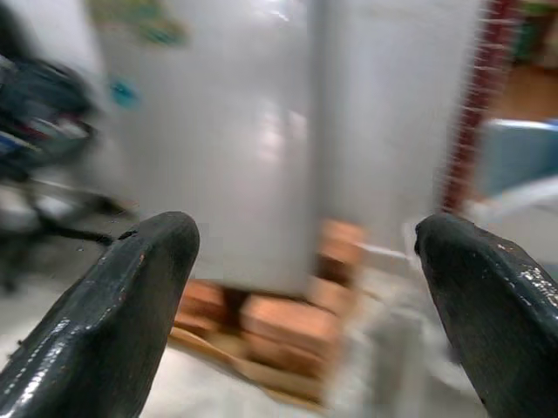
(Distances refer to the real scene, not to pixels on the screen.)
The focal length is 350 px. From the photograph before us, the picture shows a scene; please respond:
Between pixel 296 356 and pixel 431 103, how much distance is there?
73.5 centimetres

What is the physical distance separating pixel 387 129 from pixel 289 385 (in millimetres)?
725

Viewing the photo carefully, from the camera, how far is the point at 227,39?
1.955 ft

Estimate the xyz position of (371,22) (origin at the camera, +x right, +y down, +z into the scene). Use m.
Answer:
(0.240, -0.472, 0.907)

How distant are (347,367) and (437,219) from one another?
0.927 meters

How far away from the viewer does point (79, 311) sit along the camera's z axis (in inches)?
2.28

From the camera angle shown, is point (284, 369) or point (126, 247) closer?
point (126, 247)

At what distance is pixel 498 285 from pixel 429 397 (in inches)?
37.76

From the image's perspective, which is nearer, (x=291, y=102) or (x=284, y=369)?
(x=291, y=102)

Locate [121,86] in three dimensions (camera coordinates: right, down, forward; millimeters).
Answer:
(-309, -234, 695)

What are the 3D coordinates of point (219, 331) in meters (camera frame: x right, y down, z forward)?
(-0.169, 0.359, 1.006)

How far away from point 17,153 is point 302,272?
0.899 m

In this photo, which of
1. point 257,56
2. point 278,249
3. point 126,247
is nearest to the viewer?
point 126,247

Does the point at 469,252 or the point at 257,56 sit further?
the point at 257,56

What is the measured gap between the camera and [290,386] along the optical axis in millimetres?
836

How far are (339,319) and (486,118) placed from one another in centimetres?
63.4

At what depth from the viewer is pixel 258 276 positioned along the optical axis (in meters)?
0.865

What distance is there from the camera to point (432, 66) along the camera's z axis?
2.972 ft

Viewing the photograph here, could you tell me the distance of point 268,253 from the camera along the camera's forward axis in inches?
32.81

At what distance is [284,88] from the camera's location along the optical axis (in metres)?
0.617

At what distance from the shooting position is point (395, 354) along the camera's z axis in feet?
3.104

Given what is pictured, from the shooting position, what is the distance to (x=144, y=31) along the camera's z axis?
24.51 inches

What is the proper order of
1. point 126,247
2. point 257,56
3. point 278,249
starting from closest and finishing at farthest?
1. point 126,247
2. point 257,56
3. point 278,249
